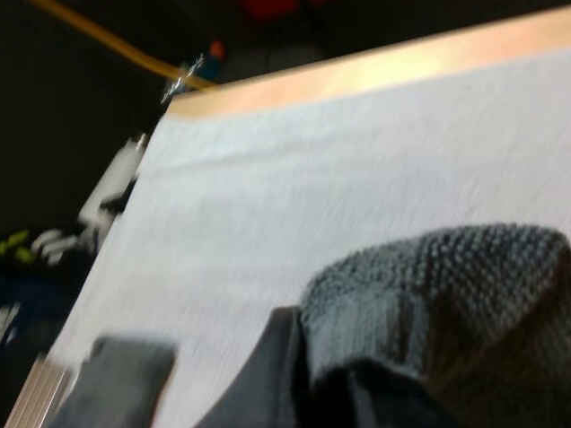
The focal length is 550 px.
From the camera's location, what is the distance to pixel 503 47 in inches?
20.26

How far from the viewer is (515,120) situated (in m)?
0.471

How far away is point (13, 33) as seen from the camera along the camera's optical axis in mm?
943

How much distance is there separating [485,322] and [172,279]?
1.821 feet

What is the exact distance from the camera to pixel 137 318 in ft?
2.169

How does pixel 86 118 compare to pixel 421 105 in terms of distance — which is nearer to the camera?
pixel 421 105

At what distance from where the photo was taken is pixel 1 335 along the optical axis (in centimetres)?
108.4

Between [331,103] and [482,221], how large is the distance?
0.794 ft

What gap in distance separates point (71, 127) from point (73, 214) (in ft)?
0.633

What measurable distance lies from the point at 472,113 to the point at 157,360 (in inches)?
15.69

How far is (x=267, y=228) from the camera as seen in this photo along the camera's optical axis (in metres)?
0.593

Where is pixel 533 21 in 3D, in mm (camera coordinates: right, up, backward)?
(228, 177, -506)

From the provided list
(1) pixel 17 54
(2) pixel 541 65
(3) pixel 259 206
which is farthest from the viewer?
(1) pixel 17 54

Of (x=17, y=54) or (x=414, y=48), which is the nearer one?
(x=414, y=48)

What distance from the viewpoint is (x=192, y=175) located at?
2.370 feet

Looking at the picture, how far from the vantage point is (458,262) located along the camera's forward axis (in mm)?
134

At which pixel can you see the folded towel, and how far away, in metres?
[120, 379], 0.583 metres

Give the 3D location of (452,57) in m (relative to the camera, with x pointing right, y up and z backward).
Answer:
(0.165, 0.154, -0.544)
